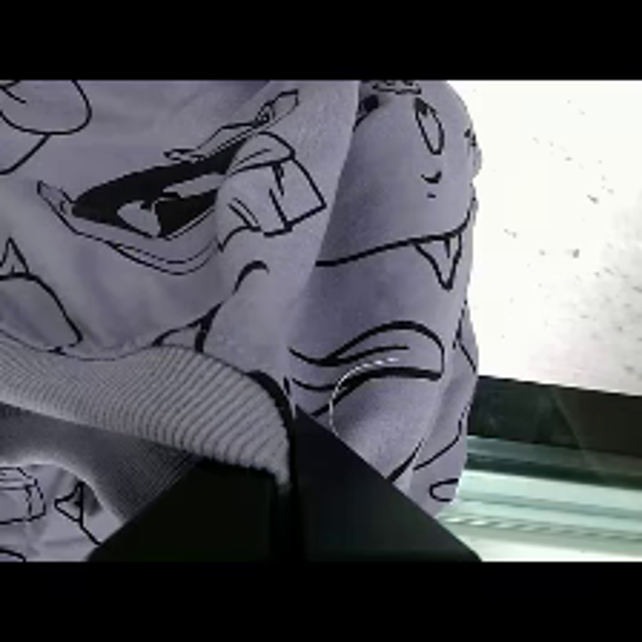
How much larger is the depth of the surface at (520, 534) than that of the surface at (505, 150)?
8.4 centimeters
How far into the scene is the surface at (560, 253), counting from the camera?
36.3 centimeters
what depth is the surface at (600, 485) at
41.4 centimeters
